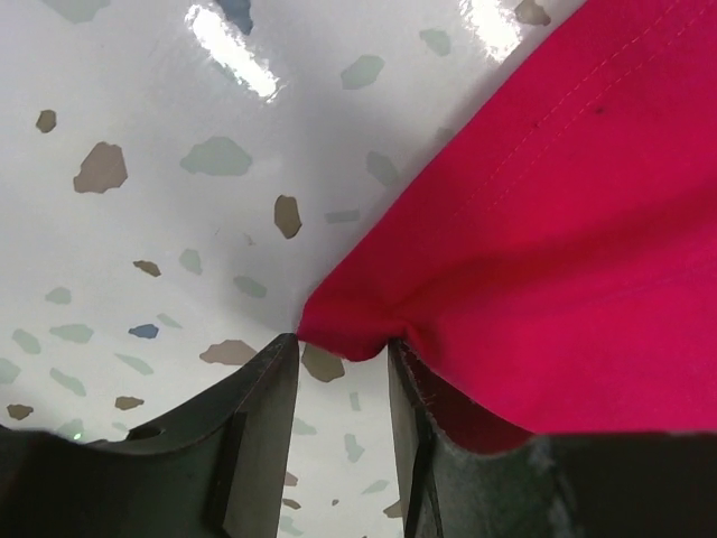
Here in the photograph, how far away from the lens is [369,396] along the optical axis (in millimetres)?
170

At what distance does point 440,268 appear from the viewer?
0.450 ft

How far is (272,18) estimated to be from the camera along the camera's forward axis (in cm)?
10.6

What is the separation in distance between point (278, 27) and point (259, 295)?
0.265ft

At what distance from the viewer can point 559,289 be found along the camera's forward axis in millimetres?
135

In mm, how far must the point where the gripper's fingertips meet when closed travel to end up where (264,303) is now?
30

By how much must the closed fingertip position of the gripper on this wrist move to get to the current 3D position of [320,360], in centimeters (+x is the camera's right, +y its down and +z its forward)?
(-0.8, 0.8, 1.3)

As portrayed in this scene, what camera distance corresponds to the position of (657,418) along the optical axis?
0.17m

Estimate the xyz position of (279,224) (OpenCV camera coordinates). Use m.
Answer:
(-0.026, -0.015, 0.134)

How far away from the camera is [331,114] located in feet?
0.39

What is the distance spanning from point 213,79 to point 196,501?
0.10m

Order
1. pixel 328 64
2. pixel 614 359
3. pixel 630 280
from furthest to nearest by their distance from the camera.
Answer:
1. pixel 614 359
2. pixel 630 280
3. pixel 328 64

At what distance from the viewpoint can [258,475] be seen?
89 millimetres

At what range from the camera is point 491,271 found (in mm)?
136

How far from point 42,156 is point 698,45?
176 mm

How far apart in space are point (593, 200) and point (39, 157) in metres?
0.16

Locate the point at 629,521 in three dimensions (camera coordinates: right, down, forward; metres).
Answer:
(0.018, 0.017, 0.030)

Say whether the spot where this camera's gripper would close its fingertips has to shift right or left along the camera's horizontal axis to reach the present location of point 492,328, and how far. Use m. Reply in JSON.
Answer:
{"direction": "right", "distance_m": 0.051}

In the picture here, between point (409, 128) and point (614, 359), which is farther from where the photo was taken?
point (614, 359)

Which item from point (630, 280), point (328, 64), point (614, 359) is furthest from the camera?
point (614, 359)

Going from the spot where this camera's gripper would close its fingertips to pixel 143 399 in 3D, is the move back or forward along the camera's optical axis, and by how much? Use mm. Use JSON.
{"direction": "forward", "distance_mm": 27}

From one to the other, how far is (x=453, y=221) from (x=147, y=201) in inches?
3.63

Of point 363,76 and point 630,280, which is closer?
point 363,76

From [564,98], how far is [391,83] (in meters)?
0.04

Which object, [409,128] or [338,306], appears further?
[338,306]

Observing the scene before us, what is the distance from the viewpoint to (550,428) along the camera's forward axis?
173mm

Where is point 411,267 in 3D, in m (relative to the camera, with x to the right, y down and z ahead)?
(0.014, -0.002, 0.137)
